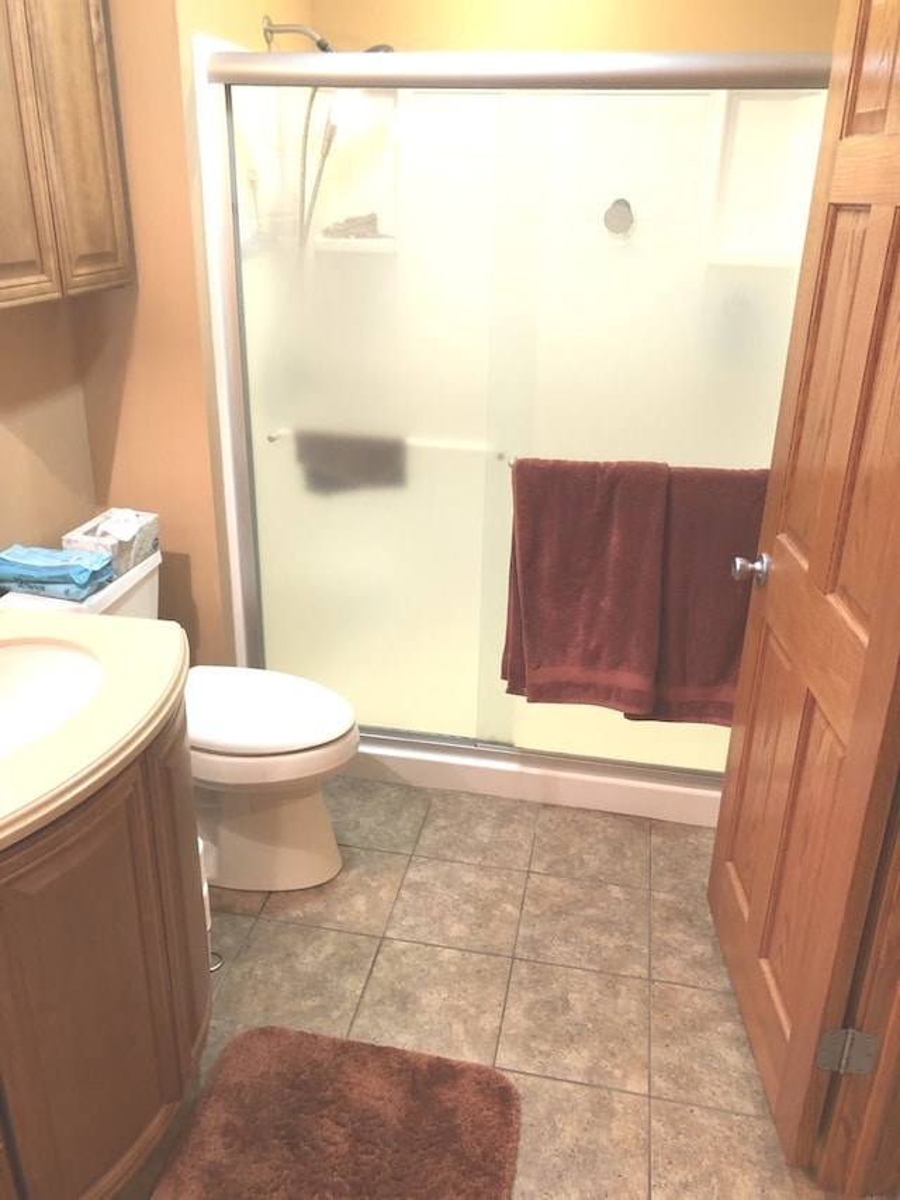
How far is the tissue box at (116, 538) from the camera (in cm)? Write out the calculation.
Opposite edges: (62, 546), (157, 516)
Actual span: about 22.7 cm
Span in the image = sqrt((157 - 62)^2 + (546 - 516)^2) = 100 px
Focal length: about 930 px
Distance from the camera = focal length * actual span / span in the image = 930 * 22.7 / 100 = 211.1 cm
